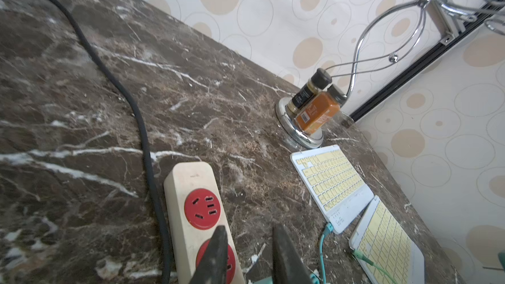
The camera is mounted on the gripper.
1. Determine the left-right offset of the cream power strip from the fingertips. Use centimeters. A rough figure will do.
5 cm to the left
2. Along the approach direction, how far is the cream power strip past the fingertips, in centimeters? A rough figure will do.
about 6 cm
